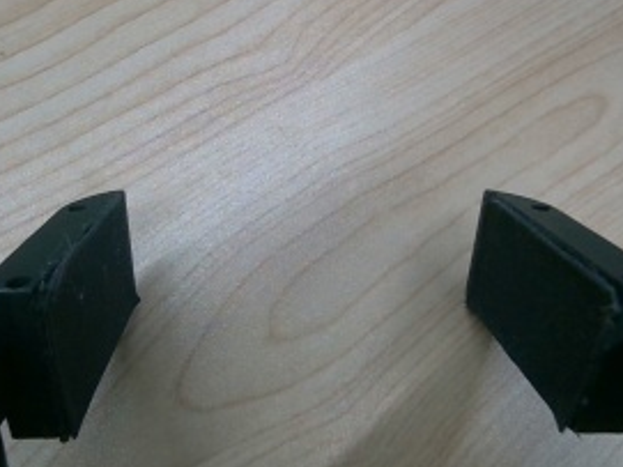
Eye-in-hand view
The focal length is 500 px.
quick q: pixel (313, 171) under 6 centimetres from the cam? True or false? false
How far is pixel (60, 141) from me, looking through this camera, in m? around 0.115 metres
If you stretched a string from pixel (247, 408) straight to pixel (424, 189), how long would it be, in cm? around 6.3 centimetres
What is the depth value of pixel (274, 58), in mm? around 132 millimetres
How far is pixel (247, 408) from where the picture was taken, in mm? around 93 millimetres
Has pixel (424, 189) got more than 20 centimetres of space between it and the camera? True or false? false
